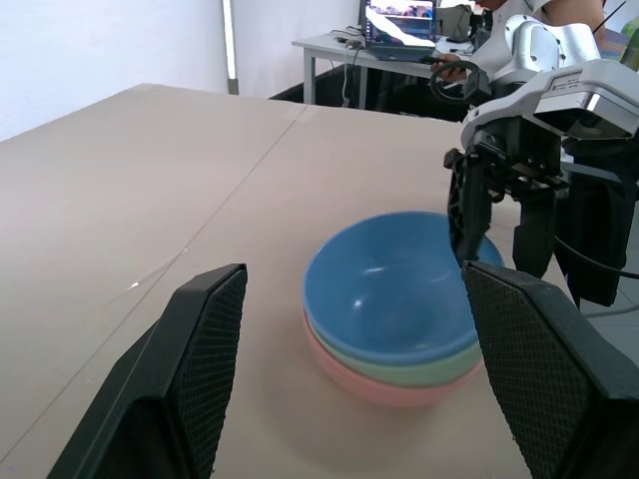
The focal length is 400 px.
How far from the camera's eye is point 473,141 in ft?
0.87

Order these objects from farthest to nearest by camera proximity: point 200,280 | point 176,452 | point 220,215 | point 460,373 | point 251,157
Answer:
point 251,157, point 220,215, point 460,373, point 200,280, point 176,452

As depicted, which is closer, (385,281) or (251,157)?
(385,281)

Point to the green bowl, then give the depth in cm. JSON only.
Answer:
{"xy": [398, 371], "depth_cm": 22.1}

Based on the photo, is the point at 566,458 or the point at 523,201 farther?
the point at 523,201

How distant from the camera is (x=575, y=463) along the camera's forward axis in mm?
61

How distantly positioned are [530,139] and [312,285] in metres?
0.17

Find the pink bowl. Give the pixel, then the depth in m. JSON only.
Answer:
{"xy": [384, 390], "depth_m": 0.232}

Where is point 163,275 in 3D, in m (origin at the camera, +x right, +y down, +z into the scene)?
(-0.151, 0.034, 0.382)

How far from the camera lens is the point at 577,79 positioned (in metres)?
0.19

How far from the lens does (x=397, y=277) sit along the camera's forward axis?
0.32 meters

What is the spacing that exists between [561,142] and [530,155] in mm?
20

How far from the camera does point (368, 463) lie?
243 mm

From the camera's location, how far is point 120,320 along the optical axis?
1.100ft

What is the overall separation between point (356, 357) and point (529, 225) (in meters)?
0.17

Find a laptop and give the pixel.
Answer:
(399, 20)

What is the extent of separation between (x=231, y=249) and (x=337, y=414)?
0.702 ft

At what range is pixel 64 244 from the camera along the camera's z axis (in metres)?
0.42

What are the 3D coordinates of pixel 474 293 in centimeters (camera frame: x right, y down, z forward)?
(3.9, 1.3, 9.9)

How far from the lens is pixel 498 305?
0.08 metres
